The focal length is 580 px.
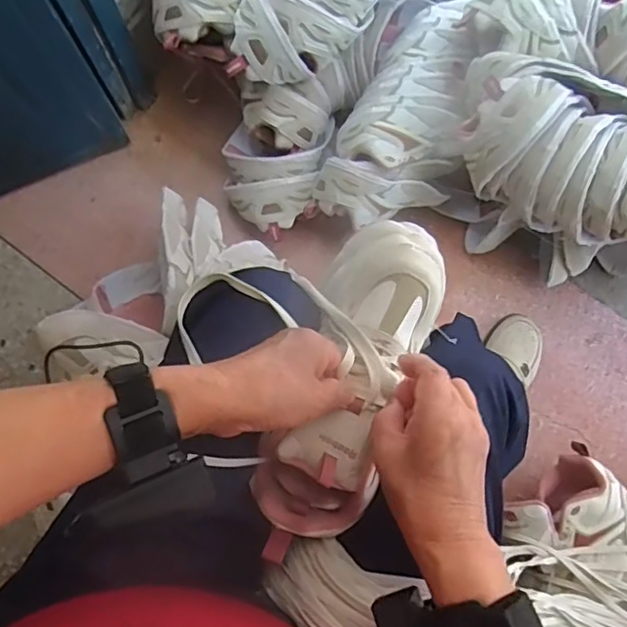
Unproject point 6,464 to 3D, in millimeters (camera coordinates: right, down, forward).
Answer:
(-148, 73, 280)

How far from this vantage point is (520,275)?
0.993m

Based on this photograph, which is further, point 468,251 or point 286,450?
point 468,251

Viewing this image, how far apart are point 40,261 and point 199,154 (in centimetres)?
32.3

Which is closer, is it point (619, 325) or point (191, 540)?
point (191, 540)

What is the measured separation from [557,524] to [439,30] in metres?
0.759

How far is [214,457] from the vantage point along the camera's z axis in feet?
1.439

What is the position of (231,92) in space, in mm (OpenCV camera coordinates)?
(-148, -398, 1045)

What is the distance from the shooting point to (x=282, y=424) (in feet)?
1.157

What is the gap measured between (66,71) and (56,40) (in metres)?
0.058

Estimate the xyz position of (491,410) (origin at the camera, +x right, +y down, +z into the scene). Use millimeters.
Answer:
(146, 80, 479)

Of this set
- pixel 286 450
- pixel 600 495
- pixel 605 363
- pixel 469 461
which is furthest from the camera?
pixel 605 363

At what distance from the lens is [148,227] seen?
0.991 meters

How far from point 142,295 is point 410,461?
2.007 ft

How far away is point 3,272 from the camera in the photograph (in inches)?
37.79

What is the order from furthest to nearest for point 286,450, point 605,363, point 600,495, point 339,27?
1. point 605,363
2. point 339,27
3. point 600,495
4. point 286,450

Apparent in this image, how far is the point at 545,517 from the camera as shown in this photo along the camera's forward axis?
74.8 cm

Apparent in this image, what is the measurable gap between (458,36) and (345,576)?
80.8 centimetres

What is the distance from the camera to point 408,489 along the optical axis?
34.9 centimetres

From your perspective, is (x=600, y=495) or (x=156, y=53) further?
(x=156, y=53)

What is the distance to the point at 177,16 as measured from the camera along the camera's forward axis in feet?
2.816

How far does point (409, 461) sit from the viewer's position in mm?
353

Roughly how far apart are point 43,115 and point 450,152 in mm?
627
